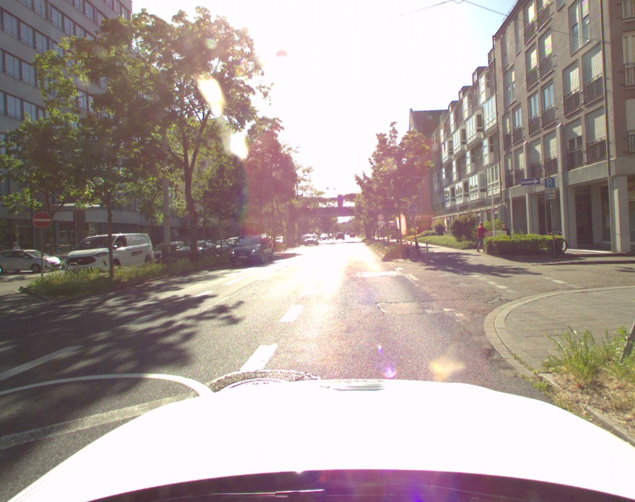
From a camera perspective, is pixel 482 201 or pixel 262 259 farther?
pixel 482 201

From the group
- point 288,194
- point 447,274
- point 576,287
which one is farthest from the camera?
point 288,194

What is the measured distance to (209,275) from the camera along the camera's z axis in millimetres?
16993

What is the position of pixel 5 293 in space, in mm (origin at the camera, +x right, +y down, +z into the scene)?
(-10480, 1380, 14402)

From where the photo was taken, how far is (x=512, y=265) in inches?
610

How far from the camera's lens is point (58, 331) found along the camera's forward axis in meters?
7.38

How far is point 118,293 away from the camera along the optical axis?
12.7 m

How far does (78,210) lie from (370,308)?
40.9 metres

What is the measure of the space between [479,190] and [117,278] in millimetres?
31255

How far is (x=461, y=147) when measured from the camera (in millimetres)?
40851

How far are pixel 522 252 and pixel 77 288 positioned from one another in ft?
56.3

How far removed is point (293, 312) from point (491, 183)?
30021mm

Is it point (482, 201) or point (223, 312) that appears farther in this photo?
point (482, 201)

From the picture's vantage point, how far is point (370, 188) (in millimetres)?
28972

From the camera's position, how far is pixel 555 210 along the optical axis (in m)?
23.7

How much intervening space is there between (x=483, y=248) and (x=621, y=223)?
6.96m

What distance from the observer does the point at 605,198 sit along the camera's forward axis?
64.1ft

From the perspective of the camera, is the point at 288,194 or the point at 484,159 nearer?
the point at 484,159

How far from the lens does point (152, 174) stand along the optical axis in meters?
16.6

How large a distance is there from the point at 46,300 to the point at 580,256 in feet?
63.5

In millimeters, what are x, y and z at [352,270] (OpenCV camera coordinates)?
(1457, 717, 15371)

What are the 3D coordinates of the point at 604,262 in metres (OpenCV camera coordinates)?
(11.08, 0.43, 14.44)

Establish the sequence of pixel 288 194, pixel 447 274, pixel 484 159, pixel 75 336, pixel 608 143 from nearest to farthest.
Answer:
1. pixel 75 336
2. pixel 447 274
3. pixel 608 143
4. pixel 484 159
5. pixel 288 194
